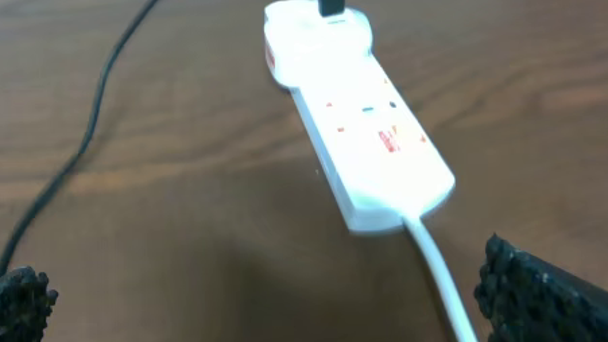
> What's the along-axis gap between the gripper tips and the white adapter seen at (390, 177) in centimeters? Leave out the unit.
13.9
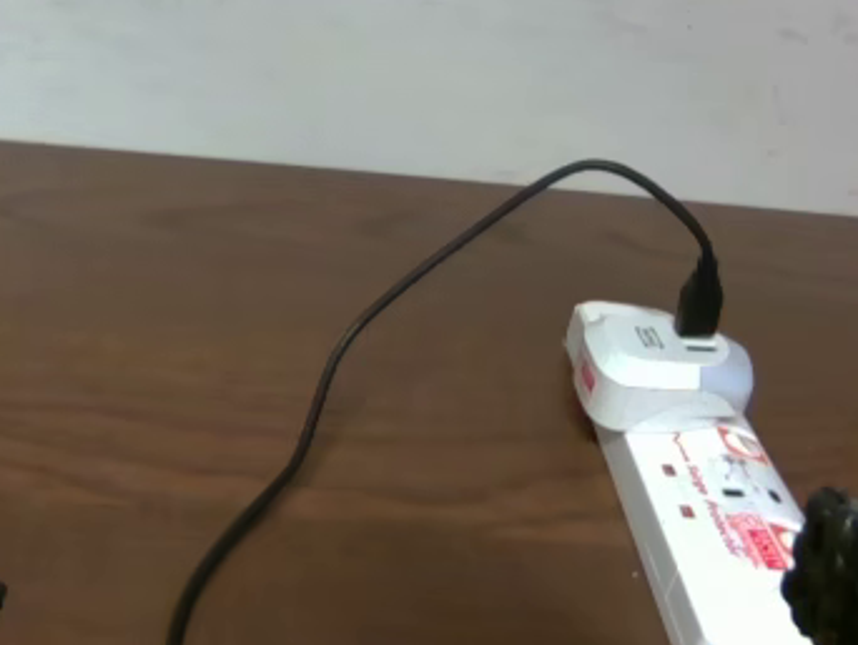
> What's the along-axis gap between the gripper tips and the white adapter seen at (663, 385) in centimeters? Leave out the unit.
21.6
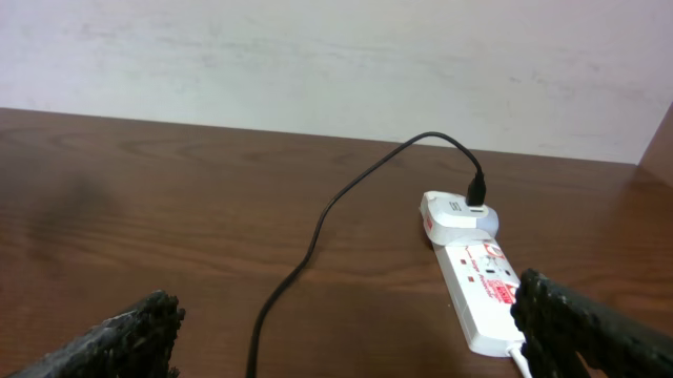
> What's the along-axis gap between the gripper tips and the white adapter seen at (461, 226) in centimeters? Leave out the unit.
21.6
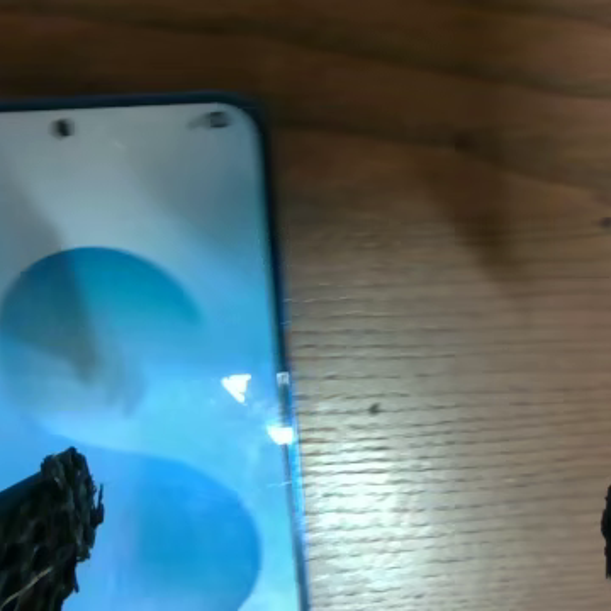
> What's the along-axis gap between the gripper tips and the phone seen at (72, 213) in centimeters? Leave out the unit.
3.4
